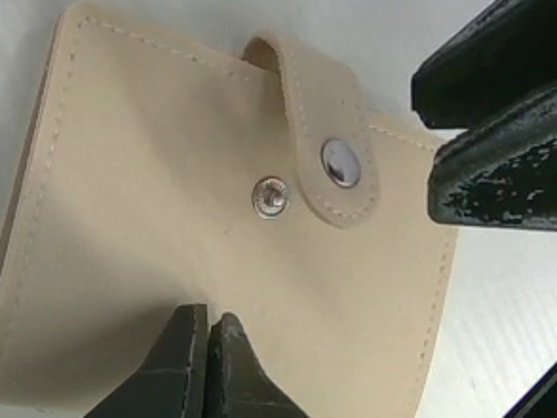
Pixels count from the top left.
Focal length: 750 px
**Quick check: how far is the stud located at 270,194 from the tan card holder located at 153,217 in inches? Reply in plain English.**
Looks like 1 inch.

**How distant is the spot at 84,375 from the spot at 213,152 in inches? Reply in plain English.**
It's about 2 inches.

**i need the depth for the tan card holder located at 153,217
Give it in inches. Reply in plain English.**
Roughly 6 inches.

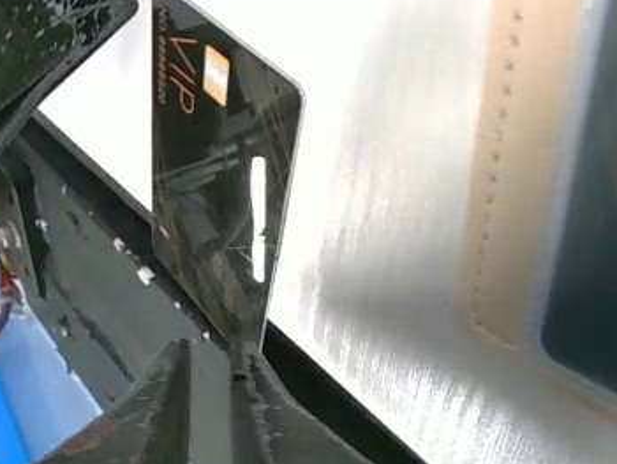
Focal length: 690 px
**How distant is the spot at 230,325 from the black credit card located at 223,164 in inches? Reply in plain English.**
It's about 2 inches.

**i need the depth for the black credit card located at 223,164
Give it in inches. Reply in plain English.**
Roughly 6 inches.

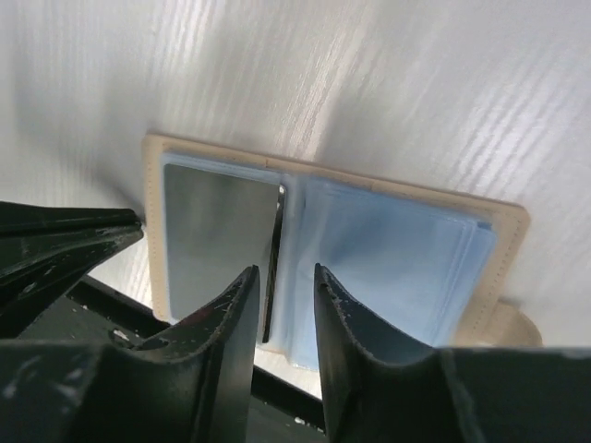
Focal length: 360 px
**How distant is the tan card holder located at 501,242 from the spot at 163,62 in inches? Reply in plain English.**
It's about 6 inches.

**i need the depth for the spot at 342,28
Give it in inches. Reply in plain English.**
Roughly 5 inches.

